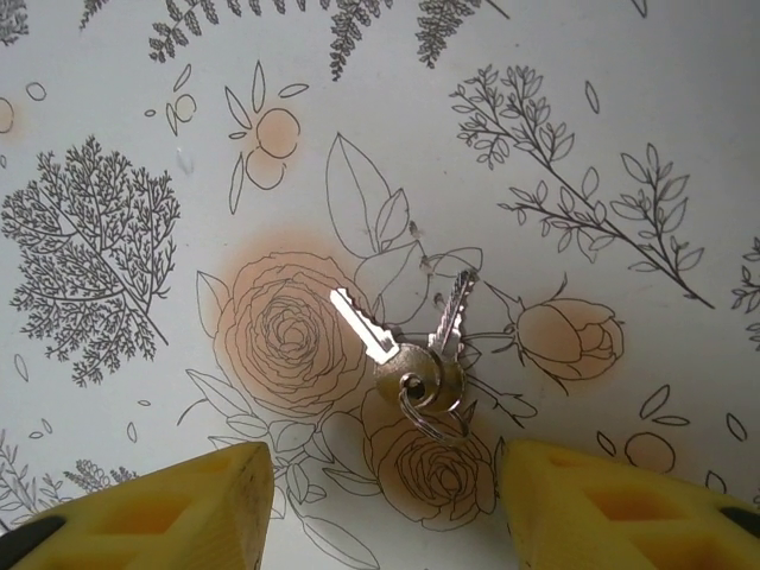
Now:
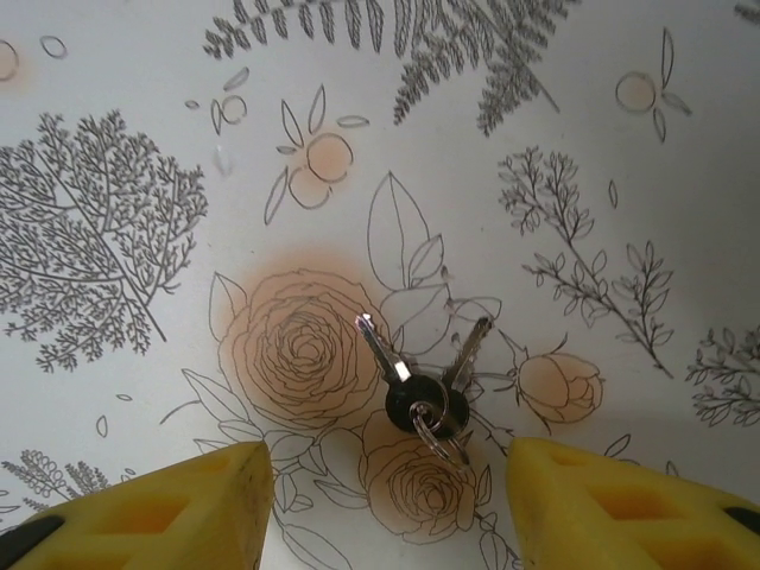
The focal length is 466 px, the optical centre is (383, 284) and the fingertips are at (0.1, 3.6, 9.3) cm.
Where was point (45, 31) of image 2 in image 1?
[28, 79]
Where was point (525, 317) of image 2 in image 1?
[513, 263]
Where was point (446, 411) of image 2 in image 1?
[439, 382]
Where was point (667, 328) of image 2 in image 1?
[695, 246]
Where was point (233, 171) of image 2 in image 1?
[195, 168]
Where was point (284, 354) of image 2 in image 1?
[272, 342]
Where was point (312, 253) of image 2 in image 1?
[279, 234]
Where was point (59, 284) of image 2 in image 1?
[77, 305]
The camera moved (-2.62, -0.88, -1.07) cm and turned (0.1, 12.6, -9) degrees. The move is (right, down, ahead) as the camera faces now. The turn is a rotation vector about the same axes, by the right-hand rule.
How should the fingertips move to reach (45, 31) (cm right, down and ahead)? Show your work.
In image 1: (28, 79)
Lens distortion: small
Corrected for the turn = (28, 79) rotated by (-0.1, -12.6, 9) degrees = (-120, -39)
Disparity in x = -120 - 45 = -165 px
Pixels from centre = -120 - 383 = -503 px
Depth = (focal length * move right - pixels from centre * move ahead) / disparity = (466 * (-2.62) - (-503) * (-1.07)) / (-165) = (-1220.92 - 538.21) / (-165) = -1759.13 / (-165) = 10.7 cm
Right of the camera: about -7.9 cm
Down from the camera: about -5.9 cm
Offset = (right, down, depth) - fingertips = (-7.9, -5.9, 10.7) - (0.1, 3.6, 9.3) = (-8.0, -9.5, 1.4) cm
Would closing now pinch that exact spot? no
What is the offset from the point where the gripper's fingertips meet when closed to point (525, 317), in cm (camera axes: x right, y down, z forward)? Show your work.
In image 1: (513, 263)
Lens distortion: small
Corrected for the turn = (513, 263) rotated by (-0.1, -12.6, 9) degrees = (409, 277)
Disparity in x = 409 - 525 = -116 px
Pixels from centre = 409 - 383 = 26 px
Depth = (focal length * move right - pixels from centre * move ahead) / disparity = (466 * (-2.62) - 26 * (-1.07)) / (-116) = (-1220.92 - (-27.82)) / (-116) = -1193.1 / (-116) = 10.3 cm
Right of the camera = (x - centre x) * depth / focal length = (525 - 383) * 10.3 / 466 = 3.1 cm
Down from the camera = (y - centre y) * depth / focal length = (317 - 284) * 10.3 / 466 = 0.7 cm
Offset = (right, down, depth) - fingertips = (3.1, 0.7, 10.3) - (0.1, 3.6, 9.3) = (3.0, -2.9, 1.0) cm
Would closing now pinch that exact spot? no
